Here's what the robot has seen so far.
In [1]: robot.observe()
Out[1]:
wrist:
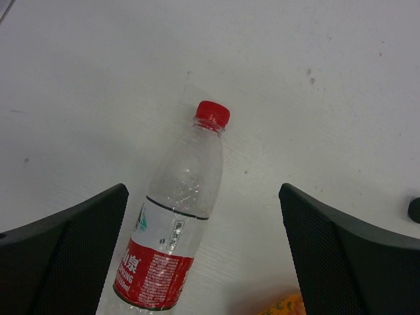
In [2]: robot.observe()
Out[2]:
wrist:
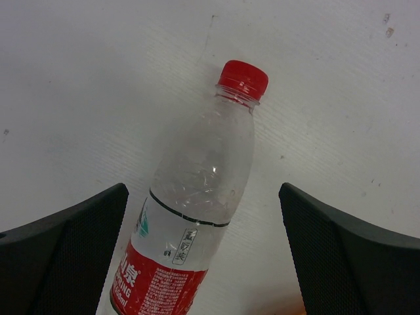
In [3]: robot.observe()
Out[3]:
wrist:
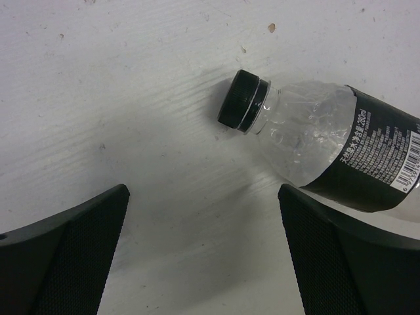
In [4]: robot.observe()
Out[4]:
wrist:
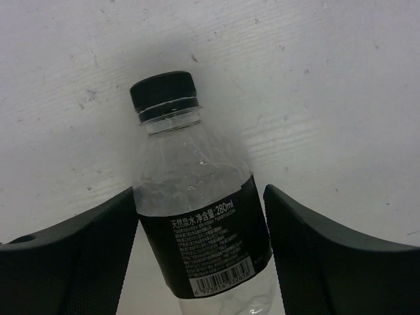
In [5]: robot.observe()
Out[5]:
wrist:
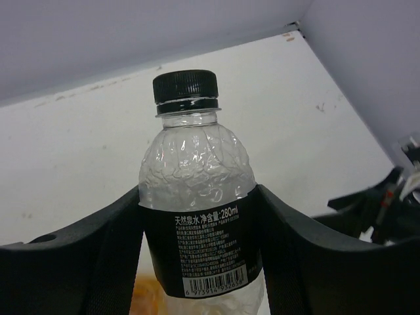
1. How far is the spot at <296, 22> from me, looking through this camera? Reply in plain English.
79.7 cm, roughly.
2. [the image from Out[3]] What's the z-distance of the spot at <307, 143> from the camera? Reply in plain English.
13.0 cm, roughly.
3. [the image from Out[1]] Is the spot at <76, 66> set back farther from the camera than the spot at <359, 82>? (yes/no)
No
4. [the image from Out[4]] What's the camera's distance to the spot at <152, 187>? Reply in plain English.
It's about 11.4 cm away.
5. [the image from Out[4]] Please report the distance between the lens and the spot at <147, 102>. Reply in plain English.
The camera is 11.3 cm from the spot at <147, 102>.
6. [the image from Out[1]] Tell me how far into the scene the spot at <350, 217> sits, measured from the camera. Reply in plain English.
Roughly 9.4 cm.
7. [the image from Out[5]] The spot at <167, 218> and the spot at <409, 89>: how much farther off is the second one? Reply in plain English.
I'd say 49.5 cm.
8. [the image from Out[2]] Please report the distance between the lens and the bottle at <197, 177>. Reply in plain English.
Close to 16.0 cm.
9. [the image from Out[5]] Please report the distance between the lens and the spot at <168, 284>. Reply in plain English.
It's about 11.4 cm away.
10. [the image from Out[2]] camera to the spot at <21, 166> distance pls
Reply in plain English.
It's roughly 20.3 cm from the lens.
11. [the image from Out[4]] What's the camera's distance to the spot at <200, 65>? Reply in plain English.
14.0 cm from the camera.
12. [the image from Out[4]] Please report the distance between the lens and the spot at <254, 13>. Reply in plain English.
Somewhere near 13.4 cm.
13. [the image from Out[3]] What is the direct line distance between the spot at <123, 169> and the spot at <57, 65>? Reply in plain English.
Around 6.6 cm.
